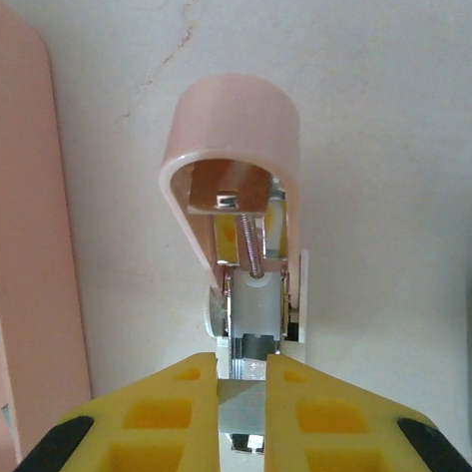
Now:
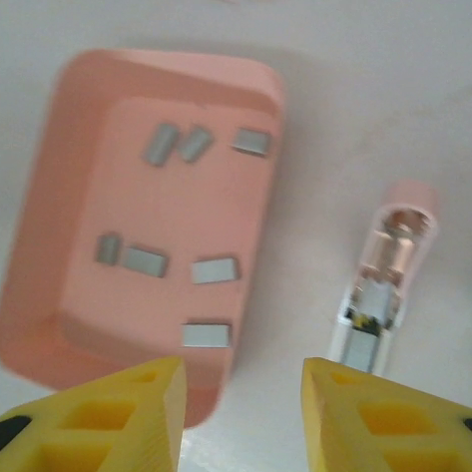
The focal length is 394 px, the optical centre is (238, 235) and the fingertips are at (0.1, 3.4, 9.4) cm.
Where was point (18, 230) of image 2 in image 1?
out of view
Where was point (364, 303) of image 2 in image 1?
[242, 315]
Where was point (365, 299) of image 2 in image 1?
[242, 309]
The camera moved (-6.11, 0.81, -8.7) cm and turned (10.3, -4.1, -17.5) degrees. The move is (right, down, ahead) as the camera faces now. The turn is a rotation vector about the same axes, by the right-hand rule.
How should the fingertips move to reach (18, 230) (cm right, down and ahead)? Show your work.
Match in image 1: out of view, so can't triangulate
Depth ~ 20.8 cm
Right of the camera = (x - centre x) * depth / focal length = (18 - 238) * 20.8 / 394 = -11.6 cm
Down from the camera = (y - centre y) * depth / focal length = (230 - 235) * 20.8 / 394 = -0.3 cm
Offset = (right, down, depth) - fingertips = (-11.6, -0.3, 20.8) - (0.1, 3.4, 9.4) = (-11.7, -3.7, 11.4) cm
Between the fingers? no
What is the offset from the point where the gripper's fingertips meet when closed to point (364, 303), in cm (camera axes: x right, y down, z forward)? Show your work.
Match in image 1: (242, 315)
Lens distortion: small
Without the rotation = (242, 315) rotated by (-10.3, 4.1, 17.5) degrees = (234, 393)
Disparity in x = 234 - 364 = -130 px
Pixels from centre = 234 - 238 = -4 px
Depth = (focal length * move right - pixels from centre * move ahead) / disparity = (394 * (-6.11) - (-4) * (-8.7)) / (-130) = (-2407.34 - 34.8) / (-130) = -2442.14 / (-130) = 18.8 cm
Right of the camera = (x - centre x) * depth / focal length = (364 - 238) * 18.8 / 394 = 6.0 cm
Down from the camera = (y - centre y) * depth / focal length = (303 - 235) * 18.8 / 394 = 3.2 cm
Offset = (right, down, depth) - fingertips = (6.0, 3.2, 18.8) - (0.1, 3.4, 9.4) = (5.9, -0.2, 9.4) cm
Between the fingers? no
